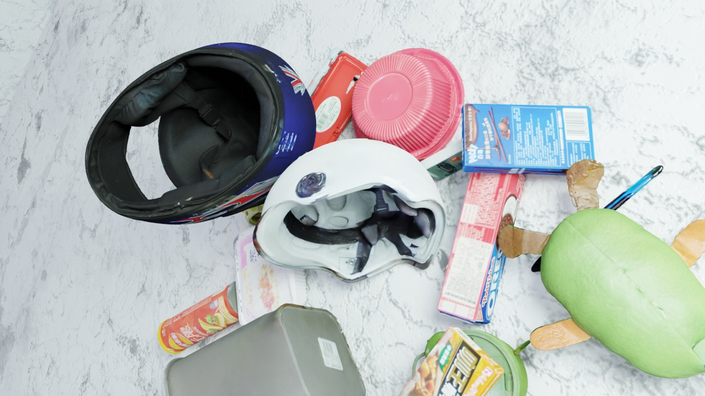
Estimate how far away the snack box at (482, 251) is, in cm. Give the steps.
Edge pixels: (499, 173), (463, 320)
Actual span ≈ 19.7 cm
Span in the image = √((499 - 463)² + (320 - 173)²) = 151 px
Focal length ≈ 510 px
Distance = focal length × actual span / span in the image = 510 × 19.7 / 151 = 66.5 cm
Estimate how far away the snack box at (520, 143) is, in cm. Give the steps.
Edge pixels: (462, 137), (592, 140)
Actual span ≈ 16.1 cm
Span in the image = √((592 - 462)² + (140 - 137)²) = 130 px
Distance = focal length × actual span / span in the image = 510 × 16.1 / 130 = 63.2 cm
